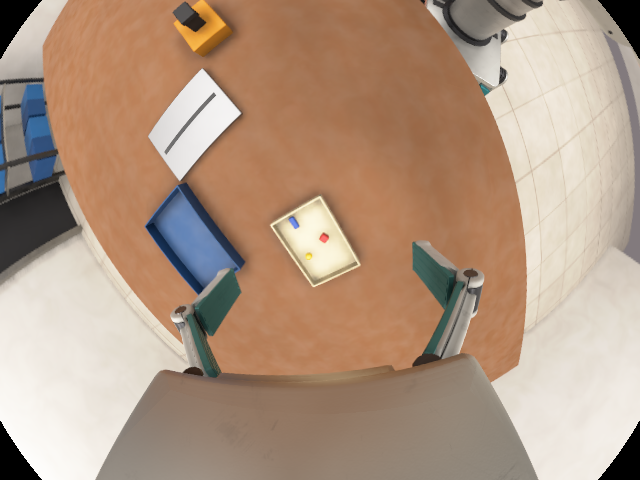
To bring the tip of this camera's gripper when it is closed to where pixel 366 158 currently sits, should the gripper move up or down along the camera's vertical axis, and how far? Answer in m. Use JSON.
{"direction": "up", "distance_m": 0.142}

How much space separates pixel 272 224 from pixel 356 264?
14.9 cm

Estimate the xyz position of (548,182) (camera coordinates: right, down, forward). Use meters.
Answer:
(1.757, -0.442, 1.005)

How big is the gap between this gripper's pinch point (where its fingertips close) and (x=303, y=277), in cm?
22.3

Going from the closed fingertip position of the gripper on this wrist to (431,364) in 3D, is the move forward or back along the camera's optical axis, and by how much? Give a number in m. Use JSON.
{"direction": "back", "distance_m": 0.127}

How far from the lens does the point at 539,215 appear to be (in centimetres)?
111.4

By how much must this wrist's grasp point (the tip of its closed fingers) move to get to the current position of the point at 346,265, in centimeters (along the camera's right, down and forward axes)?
(4.3, 2.0, 20.0)

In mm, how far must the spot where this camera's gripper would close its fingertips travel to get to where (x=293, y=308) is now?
276

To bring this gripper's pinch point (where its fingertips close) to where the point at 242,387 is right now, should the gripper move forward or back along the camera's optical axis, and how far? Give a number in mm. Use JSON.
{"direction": "back", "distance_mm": 125}

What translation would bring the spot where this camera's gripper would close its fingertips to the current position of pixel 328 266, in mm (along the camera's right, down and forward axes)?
(13, 22, 202)

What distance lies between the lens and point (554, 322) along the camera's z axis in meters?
1.378

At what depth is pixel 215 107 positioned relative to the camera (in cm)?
27.1

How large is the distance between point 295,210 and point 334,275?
0.126 m

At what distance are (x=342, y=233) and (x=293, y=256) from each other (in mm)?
87

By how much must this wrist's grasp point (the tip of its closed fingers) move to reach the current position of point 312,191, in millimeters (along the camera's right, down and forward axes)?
(-13, -96, 157)

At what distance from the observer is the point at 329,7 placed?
20.5 centimetres

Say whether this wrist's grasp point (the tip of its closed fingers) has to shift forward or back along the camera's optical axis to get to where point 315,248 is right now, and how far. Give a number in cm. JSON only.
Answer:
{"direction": "forward", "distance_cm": 19.0}

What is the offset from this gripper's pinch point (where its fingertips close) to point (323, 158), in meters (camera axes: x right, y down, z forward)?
(0.004, -0.142, 0.137)

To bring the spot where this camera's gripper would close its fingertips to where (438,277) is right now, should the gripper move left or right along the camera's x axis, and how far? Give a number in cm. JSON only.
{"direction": "right", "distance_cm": 7.0}

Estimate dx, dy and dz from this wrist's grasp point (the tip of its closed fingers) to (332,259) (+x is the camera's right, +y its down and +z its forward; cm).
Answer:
(1.9, 0.9, 19.7)
